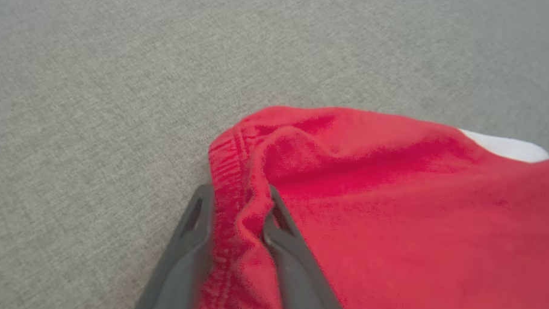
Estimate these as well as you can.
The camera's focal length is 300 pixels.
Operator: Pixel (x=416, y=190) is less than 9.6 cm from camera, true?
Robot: No.
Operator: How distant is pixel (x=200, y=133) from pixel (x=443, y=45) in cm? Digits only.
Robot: 18
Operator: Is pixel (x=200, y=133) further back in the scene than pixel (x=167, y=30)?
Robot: No.
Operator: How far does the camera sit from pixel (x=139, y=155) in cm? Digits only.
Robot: 13
